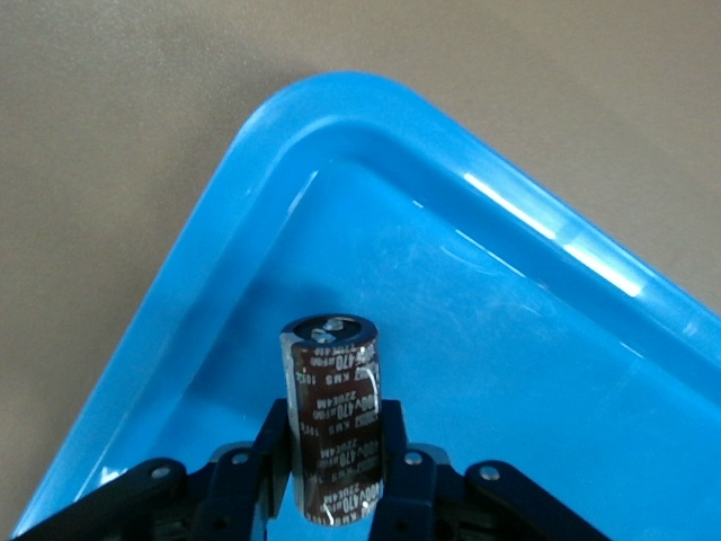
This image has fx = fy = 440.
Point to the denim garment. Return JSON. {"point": null}
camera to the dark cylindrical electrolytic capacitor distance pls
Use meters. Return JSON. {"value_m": 0.127}
